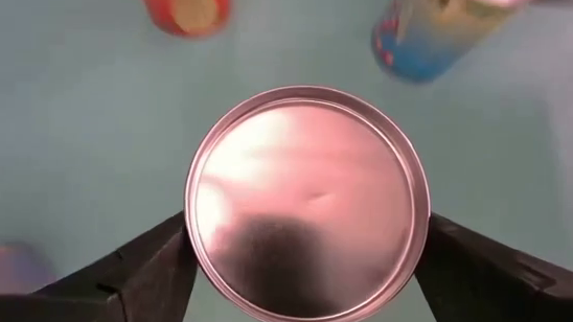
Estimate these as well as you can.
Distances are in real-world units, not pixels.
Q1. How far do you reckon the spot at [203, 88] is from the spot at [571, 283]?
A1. Roughly 24.0 cm.

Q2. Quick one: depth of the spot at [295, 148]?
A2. The spot at [295, 148] sits about 10.0 cm away.

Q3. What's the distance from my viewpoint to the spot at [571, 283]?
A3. The spot at [571, 283] sits about 5.9 cm away.

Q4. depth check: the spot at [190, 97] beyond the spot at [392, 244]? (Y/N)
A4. Y

